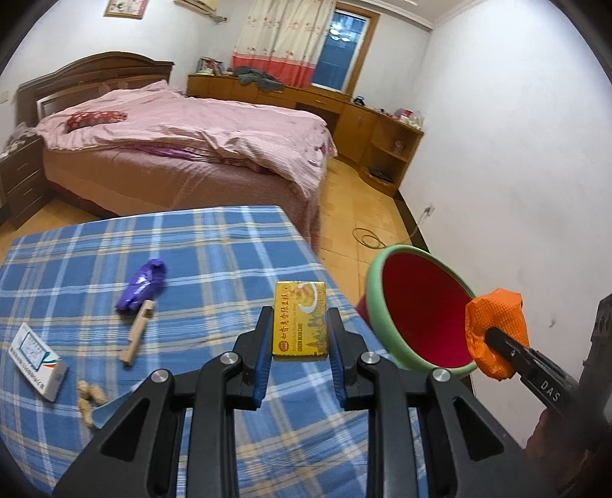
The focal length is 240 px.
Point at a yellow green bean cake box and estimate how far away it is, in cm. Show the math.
Position in the image: (300, 320)
Endpoints: (300, 281), (300, 361)
Size in the image = 361 − 281 = 80 px
Real size ≈ 4.0 cm
Distance = focal length × real size ÷ size in the image = 240 × 4.0 ÷ 80 = 12.0 cm
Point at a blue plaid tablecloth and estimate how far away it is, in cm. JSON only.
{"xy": [214, 245], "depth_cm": 31.4}
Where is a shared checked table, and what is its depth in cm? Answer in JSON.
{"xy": [191, 245], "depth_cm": 30.3}
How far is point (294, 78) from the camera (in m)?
2.576
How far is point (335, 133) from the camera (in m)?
2.725
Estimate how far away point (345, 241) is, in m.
1.467
